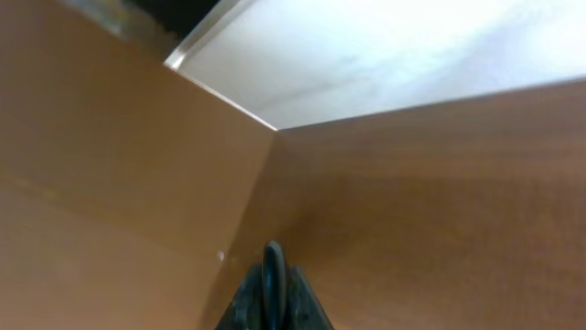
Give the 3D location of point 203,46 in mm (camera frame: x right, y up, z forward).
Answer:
(-203, 268, 785)

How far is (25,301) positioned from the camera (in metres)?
0.769

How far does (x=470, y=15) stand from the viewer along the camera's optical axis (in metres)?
0.445

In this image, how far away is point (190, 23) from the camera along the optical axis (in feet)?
2.933

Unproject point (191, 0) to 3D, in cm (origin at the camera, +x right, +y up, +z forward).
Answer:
(-24.2, 39.1, 82.2)

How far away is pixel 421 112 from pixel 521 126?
0.188 m

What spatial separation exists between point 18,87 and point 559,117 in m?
1.012

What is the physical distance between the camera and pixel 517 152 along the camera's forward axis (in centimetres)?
50.3

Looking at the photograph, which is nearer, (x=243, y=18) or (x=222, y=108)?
(x=243, y=18)

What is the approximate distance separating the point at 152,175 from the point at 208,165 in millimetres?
160

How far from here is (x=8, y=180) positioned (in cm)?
74.8

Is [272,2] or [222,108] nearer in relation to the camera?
[272,2]

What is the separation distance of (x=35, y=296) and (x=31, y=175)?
27.4cm

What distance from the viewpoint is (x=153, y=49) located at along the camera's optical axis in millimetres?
924

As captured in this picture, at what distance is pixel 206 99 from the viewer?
3.314ft

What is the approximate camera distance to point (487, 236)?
19.22 inches

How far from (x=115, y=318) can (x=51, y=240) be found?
249 millimetres

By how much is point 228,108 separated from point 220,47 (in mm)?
307

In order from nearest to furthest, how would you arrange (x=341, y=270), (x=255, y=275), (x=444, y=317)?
1. (x=255, y=275)
2. (x=444, y=317)
3. (x=341, y=270)

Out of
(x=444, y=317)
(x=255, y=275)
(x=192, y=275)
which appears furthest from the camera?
(x=192, y=275)

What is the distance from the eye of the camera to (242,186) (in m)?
1.072

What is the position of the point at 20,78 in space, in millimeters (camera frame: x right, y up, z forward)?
(-610, 194, 758)

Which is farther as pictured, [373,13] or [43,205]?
[43,205]
